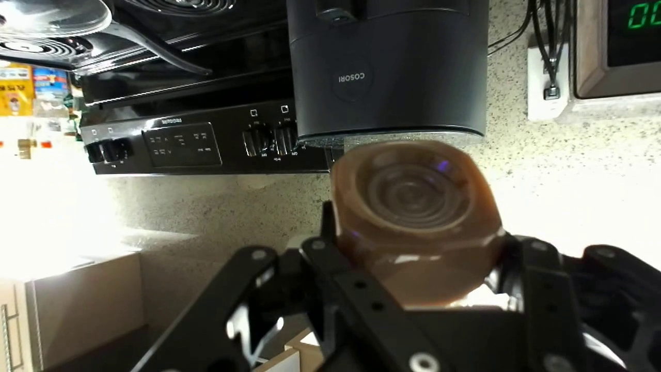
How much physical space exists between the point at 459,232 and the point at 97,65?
3.251ft

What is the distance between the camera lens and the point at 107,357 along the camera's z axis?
1156 mm

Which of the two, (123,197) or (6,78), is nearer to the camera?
(6,78)

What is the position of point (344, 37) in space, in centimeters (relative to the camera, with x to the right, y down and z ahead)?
(1.3, -17.6, 44.8)

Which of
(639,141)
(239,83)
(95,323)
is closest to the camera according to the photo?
(639,141)

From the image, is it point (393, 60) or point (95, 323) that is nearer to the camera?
point (393, 60)

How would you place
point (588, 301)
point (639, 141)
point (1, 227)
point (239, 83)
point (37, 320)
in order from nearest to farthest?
1. point (588, 301)
2. point (639, 141)
3. point (239, 83)
4. point (37, 320)
5. point (1, 227)

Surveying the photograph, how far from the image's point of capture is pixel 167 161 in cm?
87.7

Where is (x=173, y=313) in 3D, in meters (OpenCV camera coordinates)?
(-0.469, 0.375, 1.117)

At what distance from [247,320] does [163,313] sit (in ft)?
3.95

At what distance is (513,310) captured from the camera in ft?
0.33

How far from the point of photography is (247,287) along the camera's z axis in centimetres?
10.1

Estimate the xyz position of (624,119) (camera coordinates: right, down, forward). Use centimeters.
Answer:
(43.1, -10.0, 56.1)

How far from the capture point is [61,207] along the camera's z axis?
1.34 m

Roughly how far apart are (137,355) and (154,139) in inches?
30.41

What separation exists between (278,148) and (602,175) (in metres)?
0.53

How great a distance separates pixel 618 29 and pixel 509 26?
393 mm

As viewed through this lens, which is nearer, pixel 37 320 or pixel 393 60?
pixel 393 60

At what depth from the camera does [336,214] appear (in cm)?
14.2

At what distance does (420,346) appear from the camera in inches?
2.87

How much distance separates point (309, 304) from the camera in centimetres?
11.9

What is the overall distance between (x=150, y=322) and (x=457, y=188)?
50.08 inches

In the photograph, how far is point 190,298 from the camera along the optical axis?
3.511 ft
